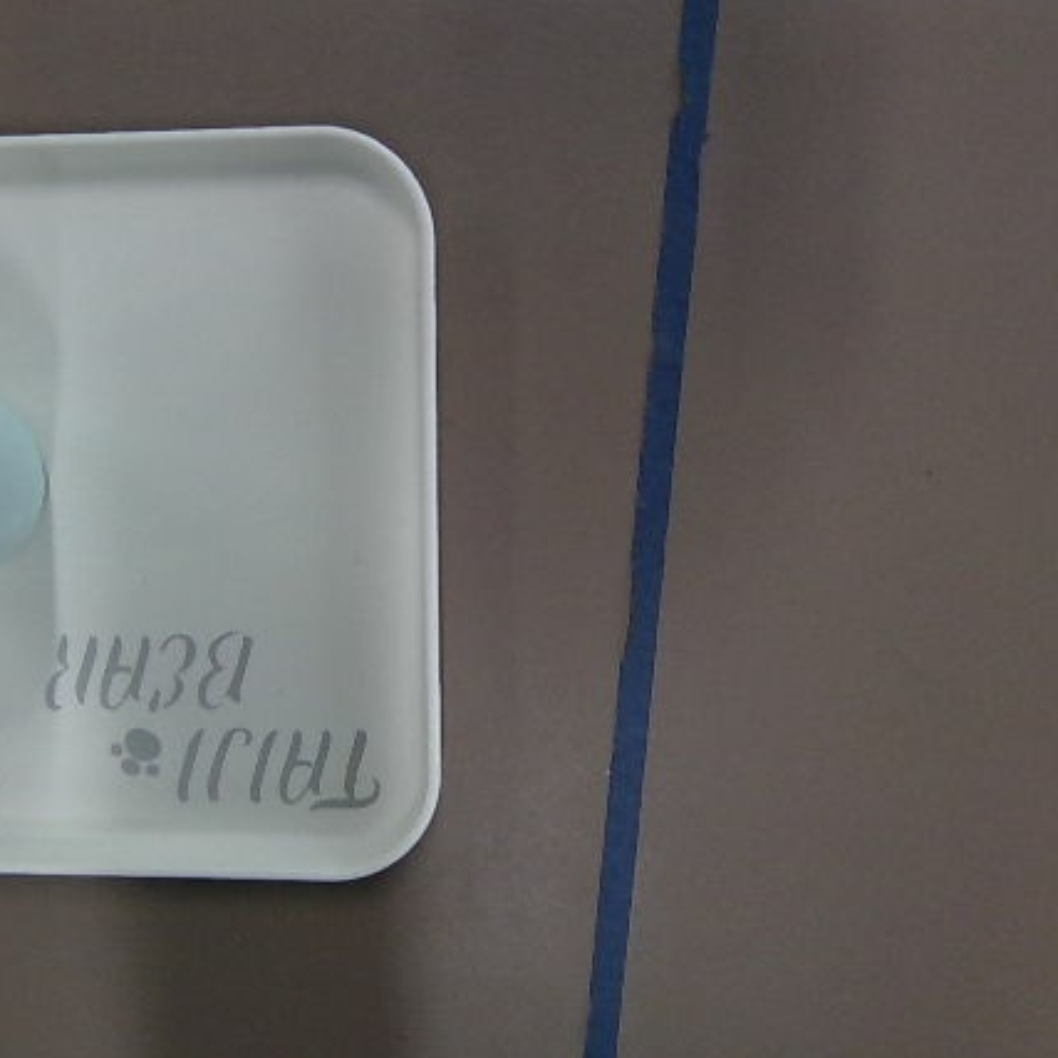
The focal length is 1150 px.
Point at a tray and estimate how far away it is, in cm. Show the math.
Position in the image: (189, 685)
Endpoints: (37, 137), (37, 870)
Size in pixels = 870 - 137 = 733 px
True size ≈ 22.3 cm
Distance = focal length · true size / size in pixels = 1150 · 22.3 / 733 = 35.0 cm
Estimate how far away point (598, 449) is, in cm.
33.8
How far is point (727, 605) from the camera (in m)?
0.340
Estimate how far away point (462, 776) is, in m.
0.349
